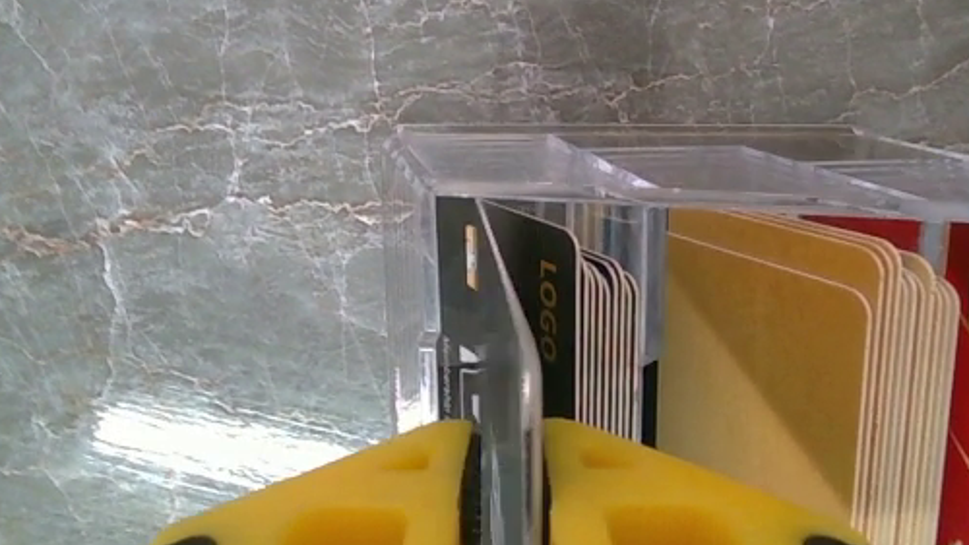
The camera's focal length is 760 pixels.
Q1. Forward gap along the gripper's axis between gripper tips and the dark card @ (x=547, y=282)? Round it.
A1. 2cm.

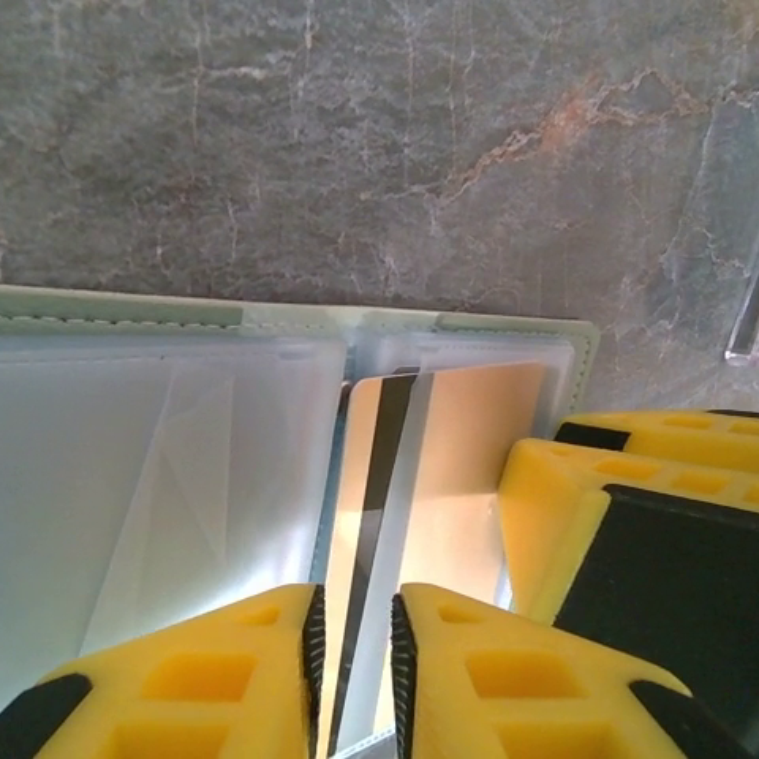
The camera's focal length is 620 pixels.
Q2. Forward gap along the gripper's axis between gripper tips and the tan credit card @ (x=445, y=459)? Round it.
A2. 4cm.

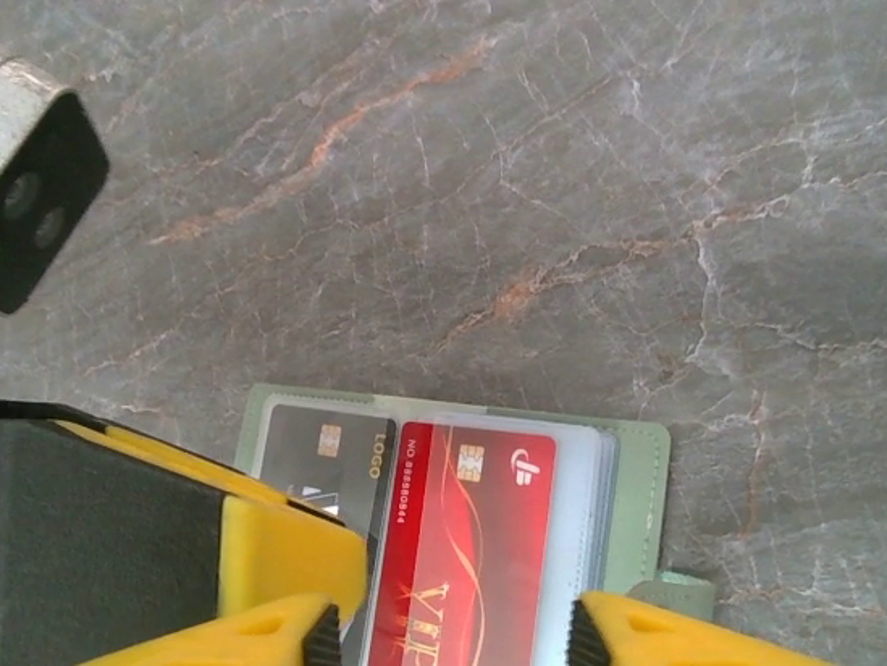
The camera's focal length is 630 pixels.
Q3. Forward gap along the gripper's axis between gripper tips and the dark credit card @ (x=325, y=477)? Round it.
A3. 12cm.

